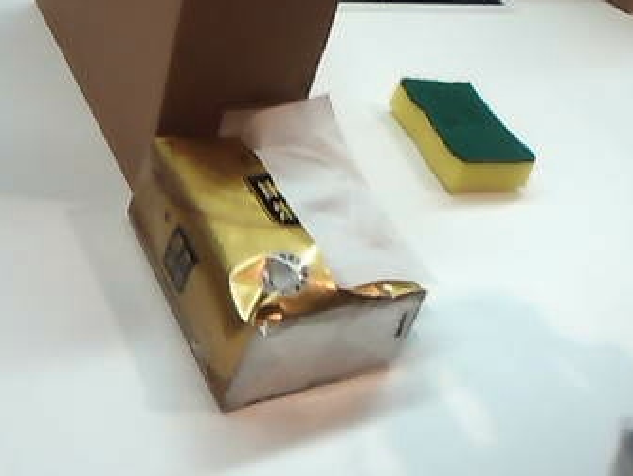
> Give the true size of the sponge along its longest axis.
Approximately 4.6 inches.
